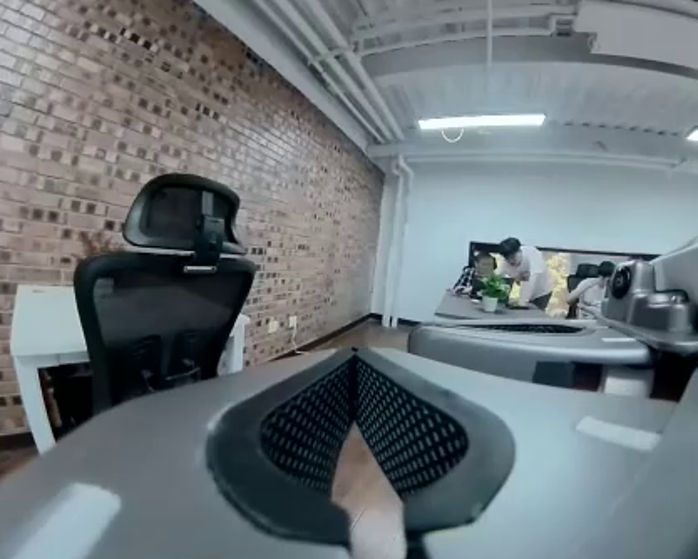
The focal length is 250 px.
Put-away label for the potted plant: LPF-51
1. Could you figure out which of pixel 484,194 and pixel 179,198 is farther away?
Pixel 484,194.
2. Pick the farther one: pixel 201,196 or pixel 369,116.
Pixel 369,116.
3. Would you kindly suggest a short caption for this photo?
Robot's view of an office
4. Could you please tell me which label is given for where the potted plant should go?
The potted plant should go to LPF-51.
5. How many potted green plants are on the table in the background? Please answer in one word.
One
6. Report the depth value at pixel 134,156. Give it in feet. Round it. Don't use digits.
Three feet.
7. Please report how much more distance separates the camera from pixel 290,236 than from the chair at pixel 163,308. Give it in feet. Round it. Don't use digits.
Five feet.
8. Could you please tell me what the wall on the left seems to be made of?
Brick
